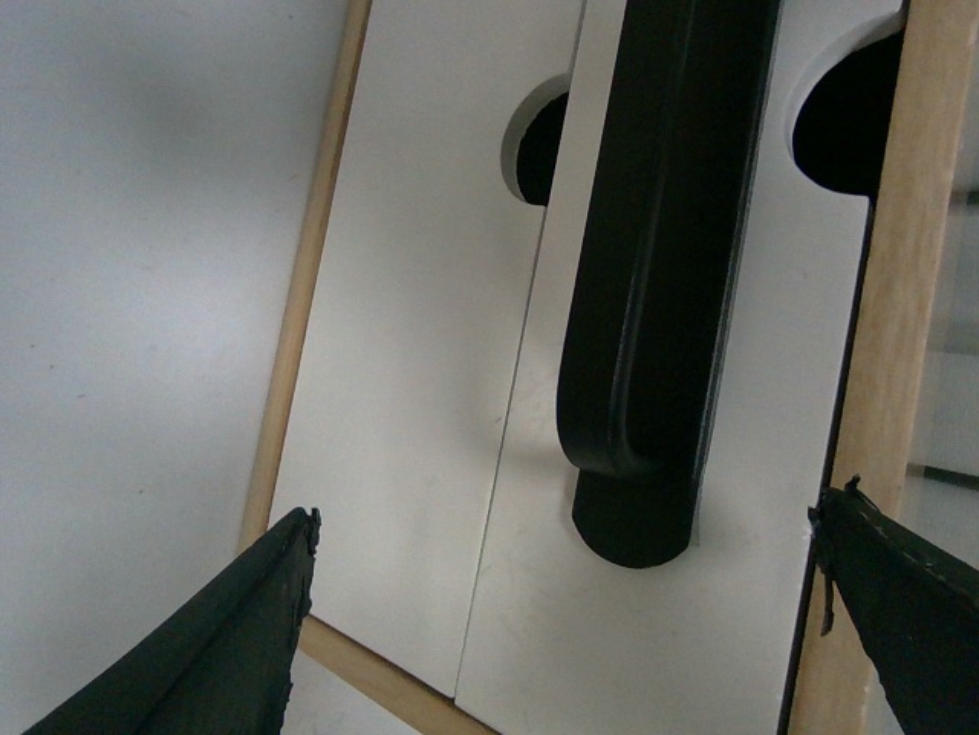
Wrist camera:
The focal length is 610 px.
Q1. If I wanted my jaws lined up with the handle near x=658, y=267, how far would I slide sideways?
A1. 2.5 cm to the right

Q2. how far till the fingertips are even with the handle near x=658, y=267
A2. 3.9 cm

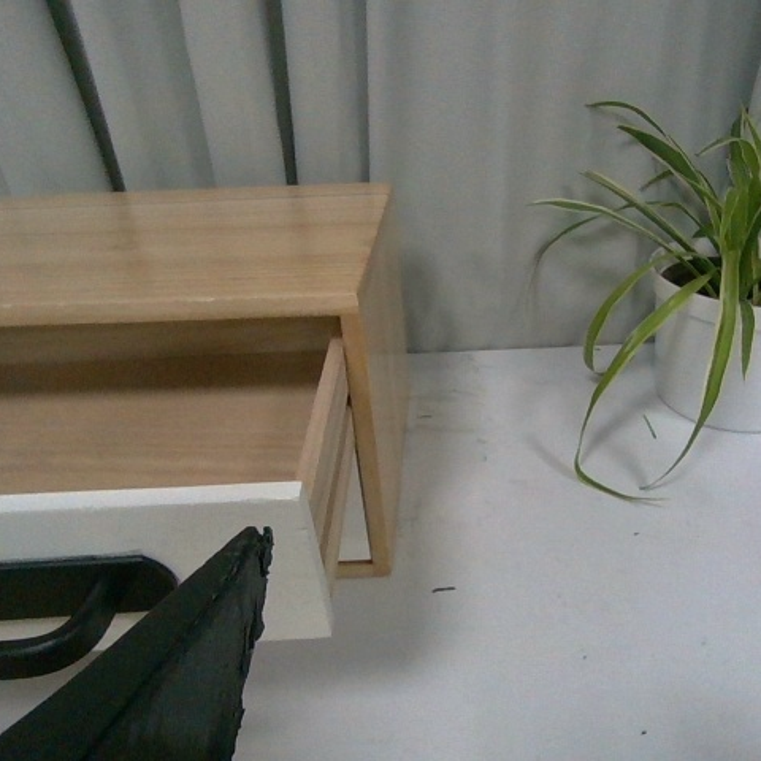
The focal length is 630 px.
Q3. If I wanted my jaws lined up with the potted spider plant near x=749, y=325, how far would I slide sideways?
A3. 21.8 cm to the right

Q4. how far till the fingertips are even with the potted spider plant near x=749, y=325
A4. 36.0 cm

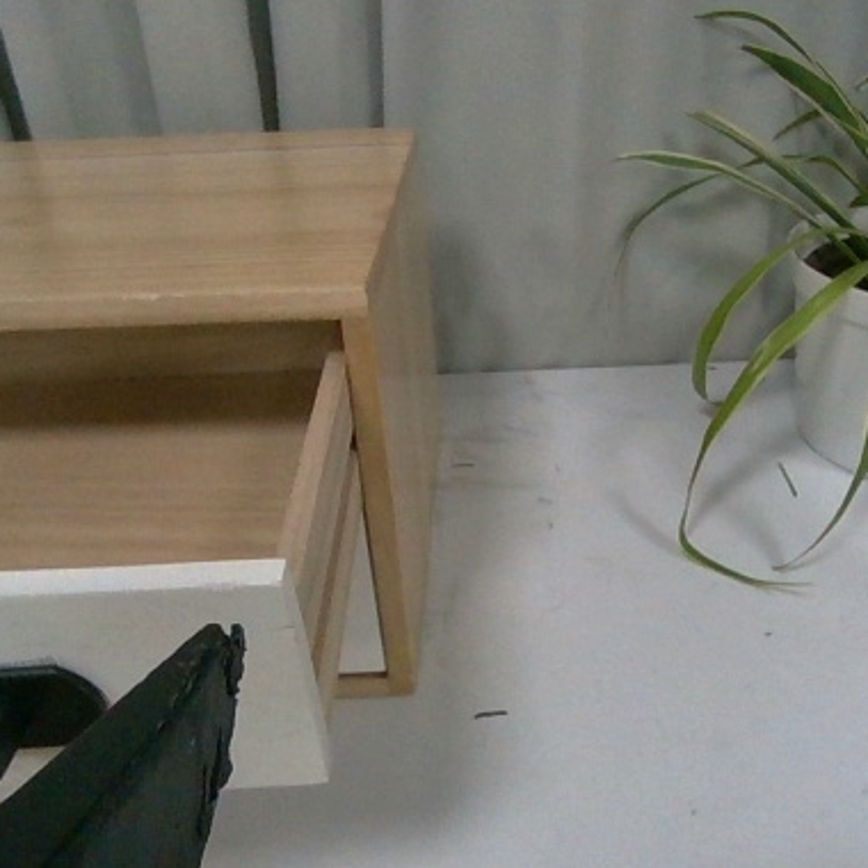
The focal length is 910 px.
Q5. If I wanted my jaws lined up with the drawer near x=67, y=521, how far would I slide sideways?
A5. 18.3 cm to the left

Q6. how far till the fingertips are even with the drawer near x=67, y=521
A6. 22.3 cm

